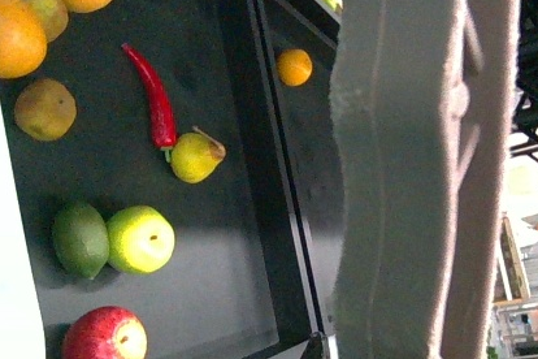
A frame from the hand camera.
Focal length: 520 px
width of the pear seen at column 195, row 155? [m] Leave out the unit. 0.065
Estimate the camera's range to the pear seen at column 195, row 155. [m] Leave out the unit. 0.728
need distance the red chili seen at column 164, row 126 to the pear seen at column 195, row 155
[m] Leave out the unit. 0.057
